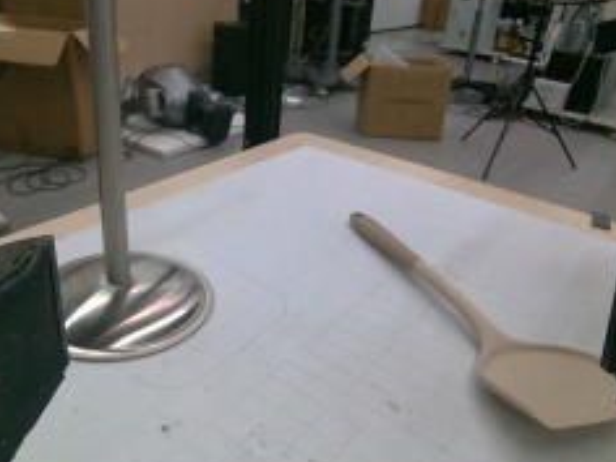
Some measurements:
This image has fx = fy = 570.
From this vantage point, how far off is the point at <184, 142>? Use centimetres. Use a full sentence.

The point at <184, 142> lies at roughly 248.0 centimetres from the camera.

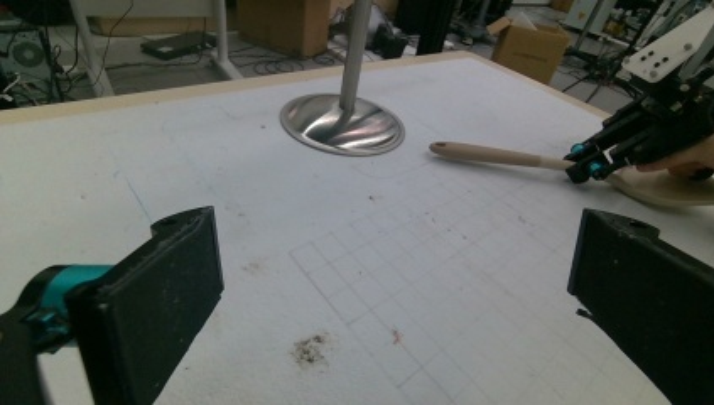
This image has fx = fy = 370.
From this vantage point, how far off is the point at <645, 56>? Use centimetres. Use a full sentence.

The point at <645, 56> lies at roughly 34.9 centimetres from the camera.

